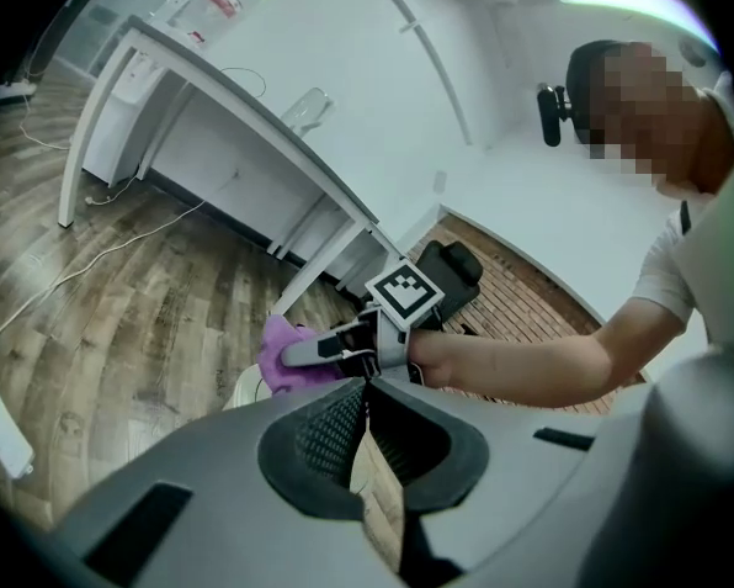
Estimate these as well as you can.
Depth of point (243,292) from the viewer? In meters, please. 0.88
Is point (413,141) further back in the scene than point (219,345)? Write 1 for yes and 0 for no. 1
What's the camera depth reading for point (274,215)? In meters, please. 1.24
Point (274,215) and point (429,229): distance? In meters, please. 1.46
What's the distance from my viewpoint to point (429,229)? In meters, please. 1.83
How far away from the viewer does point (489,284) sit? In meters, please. 1.32
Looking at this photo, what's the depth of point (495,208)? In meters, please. 1.34
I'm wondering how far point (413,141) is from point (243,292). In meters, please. 1.66
